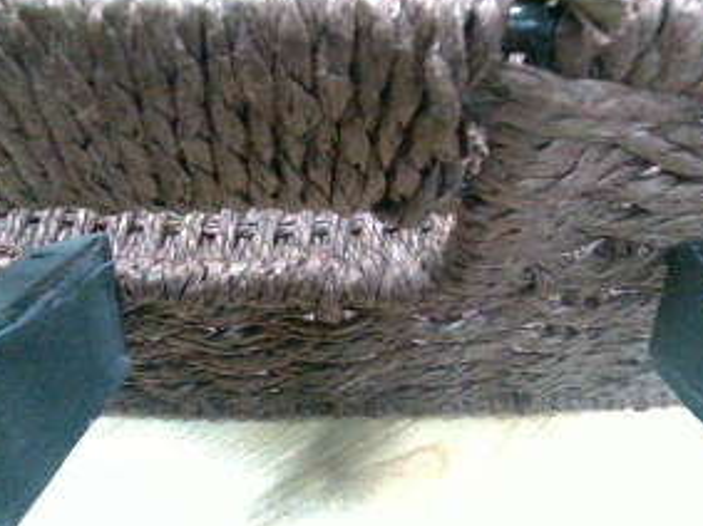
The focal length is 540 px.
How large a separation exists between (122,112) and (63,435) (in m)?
0.044

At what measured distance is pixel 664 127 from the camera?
0.063 meters

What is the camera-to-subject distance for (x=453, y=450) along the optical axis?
5.75 inches

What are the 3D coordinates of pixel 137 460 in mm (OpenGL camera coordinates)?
(-58, -53, -146)

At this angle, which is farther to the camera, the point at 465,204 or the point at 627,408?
the point at 627,408

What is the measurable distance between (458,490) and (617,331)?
0.212ft

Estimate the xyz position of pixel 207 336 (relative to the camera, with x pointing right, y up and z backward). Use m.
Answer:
(-0.028, -0.014, -0.107)

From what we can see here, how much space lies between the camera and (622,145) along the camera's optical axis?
65 mm

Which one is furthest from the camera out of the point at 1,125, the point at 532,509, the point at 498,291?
the point at 532,509

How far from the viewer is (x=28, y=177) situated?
2.68 inches

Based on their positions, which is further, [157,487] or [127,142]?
[157,487]

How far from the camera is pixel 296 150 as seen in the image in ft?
0.209

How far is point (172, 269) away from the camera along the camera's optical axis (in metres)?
0.095

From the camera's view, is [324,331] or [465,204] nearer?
[465,204]

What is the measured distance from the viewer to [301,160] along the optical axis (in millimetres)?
64

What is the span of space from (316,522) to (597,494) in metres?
0.073

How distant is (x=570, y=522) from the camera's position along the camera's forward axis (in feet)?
0.447

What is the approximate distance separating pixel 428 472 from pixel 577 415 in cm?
4.5

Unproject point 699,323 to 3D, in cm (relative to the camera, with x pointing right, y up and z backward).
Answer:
(5.1, -0.9, -7.8)

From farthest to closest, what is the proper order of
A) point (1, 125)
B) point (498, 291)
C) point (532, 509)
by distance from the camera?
point (532, 509)
point (498, 291)
point (1, 125)

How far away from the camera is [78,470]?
0.145 metres

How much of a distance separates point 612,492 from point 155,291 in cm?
12.5
